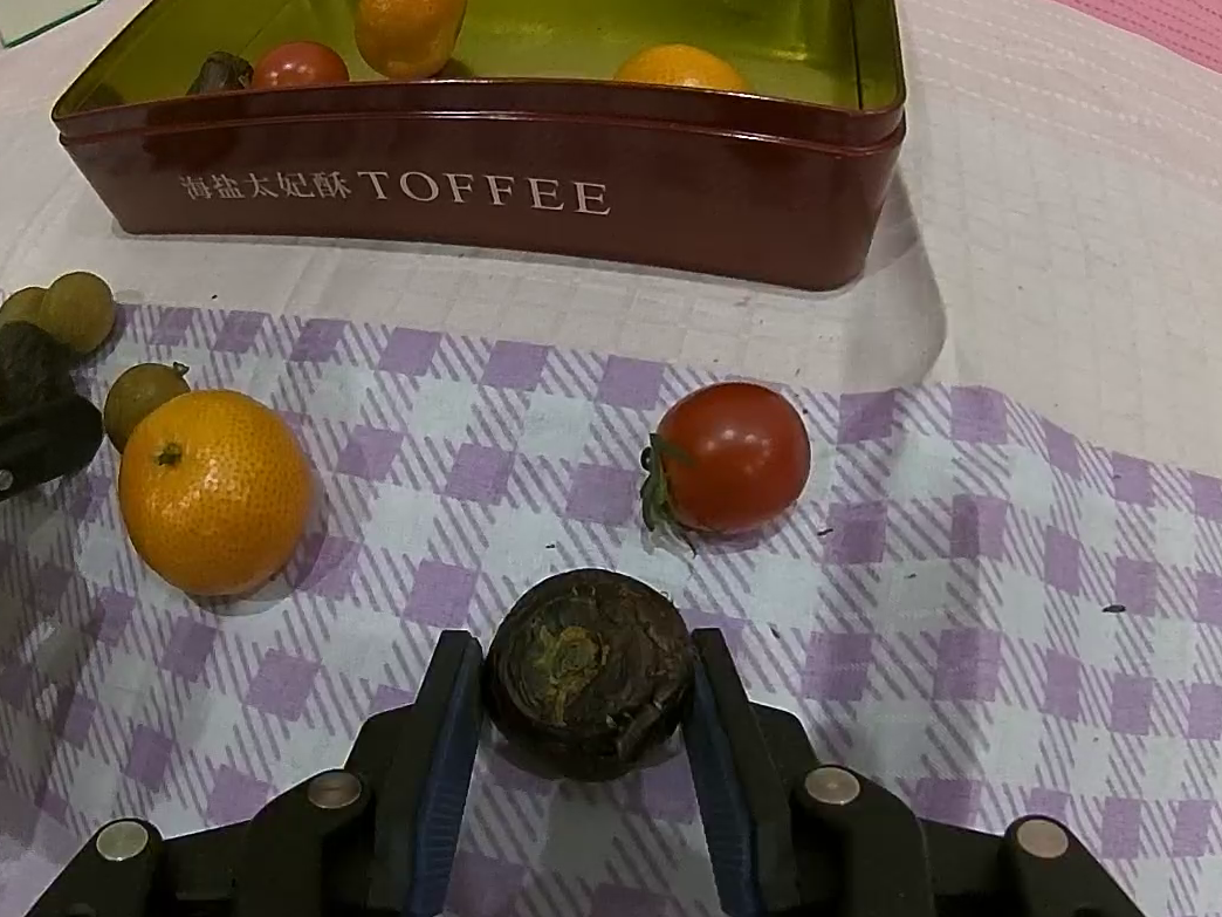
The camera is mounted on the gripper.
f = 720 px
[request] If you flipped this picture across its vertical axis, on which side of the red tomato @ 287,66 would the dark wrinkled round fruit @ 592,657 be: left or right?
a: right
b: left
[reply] b
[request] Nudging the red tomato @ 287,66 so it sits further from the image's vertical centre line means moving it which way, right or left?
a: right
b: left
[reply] b
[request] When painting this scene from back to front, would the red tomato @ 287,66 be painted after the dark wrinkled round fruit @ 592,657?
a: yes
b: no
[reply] b
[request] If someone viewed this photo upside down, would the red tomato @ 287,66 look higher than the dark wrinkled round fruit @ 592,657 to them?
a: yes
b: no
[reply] b
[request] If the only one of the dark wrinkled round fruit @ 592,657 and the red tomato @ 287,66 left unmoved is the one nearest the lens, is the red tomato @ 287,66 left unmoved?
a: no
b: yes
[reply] a
